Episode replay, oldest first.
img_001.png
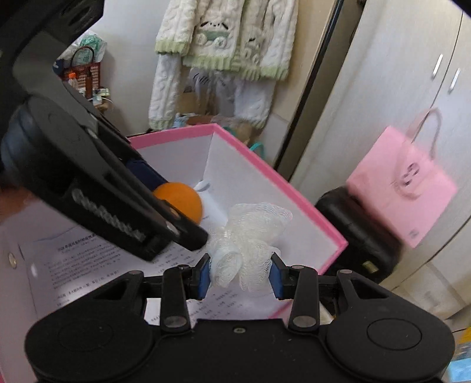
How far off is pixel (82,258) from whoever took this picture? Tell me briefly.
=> Looks like 0.200 metres.
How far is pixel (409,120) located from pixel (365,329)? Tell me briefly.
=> About 0.781 metres.
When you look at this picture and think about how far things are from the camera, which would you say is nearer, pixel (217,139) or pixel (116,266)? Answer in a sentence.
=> It's pixel (116,266).
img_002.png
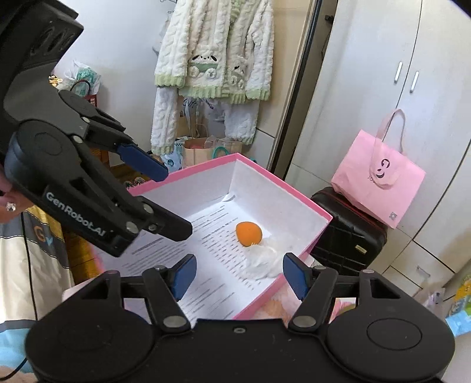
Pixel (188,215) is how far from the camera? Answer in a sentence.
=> It's about 0.391 metres away.
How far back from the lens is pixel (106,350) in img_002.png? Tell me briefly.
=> 0.039 metres or so.
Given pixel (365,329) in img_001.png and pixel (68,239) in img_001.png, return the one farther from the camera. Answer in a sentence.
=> I'd go with pixel (68,239) in img_001.png.
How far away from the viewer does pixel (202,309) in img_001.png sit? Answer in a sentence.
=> The camera is 0.205 metres from pixel (202,309) in img_001.png.
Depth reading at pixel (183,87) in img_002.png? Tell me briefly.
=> About 0.798 metres.
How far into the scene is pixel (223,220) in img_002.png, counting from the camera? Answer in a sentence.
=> Pixel (223,220) in img_002.png sits about 0.406 metres away.
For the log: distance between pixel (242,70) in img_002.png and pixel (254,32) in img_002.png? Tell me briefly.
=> Somewhere around 0.209 metres.
